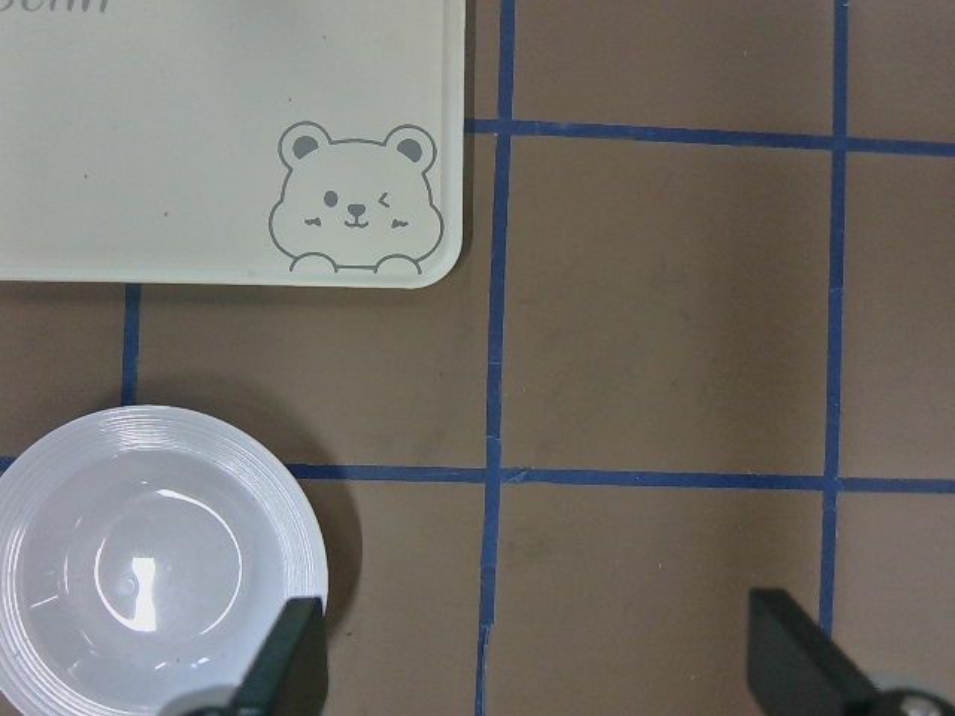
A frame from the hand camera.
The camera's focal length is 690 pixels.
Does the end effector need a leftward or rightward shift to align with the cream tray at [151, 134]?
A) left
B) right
A
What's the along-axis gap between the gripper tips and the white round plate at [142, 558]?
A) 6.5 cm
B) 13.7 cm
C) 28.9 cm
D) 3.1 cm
C
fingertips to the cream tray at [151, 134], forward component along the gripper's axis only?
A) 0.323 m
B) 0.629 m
A
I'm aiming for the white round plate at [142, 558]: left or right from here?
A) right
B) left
B
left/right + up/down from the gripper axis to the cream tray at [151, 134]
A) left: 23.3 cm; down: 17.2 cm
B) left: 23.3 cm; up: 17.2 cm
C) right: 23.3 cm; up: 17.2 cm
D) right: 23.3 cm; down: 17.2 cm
B
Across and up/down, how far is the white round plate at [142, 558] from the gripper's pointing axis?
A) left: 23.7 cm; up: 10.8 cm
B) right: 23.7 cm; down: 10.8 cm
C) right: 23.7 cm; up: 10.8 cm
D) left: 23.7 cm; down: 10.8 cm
D
